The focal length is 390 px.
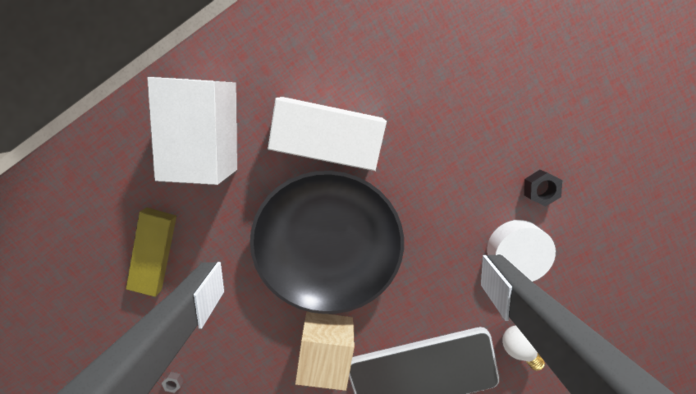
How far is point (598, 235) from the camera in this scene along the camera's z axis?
1.152 ft

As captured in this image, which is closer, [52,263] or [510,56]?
[510,56]

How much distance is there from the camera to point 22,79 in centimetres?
88.2

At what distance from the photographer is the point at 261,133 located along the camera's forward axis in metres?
0.32

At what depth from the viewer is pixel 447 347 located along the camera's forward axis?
372 millimetres

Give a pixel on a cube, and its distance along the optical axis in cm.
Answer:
[326,351], 32.9 cm

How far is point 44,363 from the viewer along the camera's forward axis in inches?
15.01

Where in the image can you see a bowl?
[327, 242]

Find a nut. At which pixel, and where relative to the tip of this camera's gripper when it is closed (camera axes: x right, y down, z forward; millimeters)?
(551, 191), offset (173, -35, 177)

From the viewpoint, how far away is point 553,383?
394 millimetres

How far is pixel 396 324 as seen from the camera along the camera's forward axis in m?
0.37

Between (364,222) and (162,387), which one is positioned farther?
(162,387)

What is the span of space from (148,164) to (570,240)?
1.241 feet

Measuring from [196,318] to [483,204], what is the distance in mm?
273

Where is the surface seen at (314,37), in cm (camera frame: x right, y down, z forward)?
(-2.6, -12.5, 30.4)

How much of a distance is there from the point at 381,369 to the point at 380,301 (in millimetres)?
70

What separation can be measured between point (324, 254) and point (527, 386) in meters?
0.25

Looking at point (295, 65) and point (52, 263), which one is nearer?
point (295, 65)

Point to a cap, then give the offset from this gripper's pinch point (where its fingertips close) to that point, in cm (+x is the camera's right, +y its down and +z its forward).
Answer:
(524,247), offset (14.9, 1.2, 17.6)

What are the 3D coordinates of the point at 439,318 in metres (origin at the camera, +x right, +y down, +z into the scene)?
(0.088, 0.116, 0.372)

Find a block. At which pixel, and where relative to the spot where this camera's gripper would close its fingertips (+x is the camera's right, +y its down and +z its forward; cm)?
[326, 133], offset (-1.8, -7.8, 13.2)

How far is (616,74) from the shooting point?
31.4 cm

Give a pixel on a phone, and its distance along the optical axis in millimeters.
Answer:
(429, 366), 377 millimeters
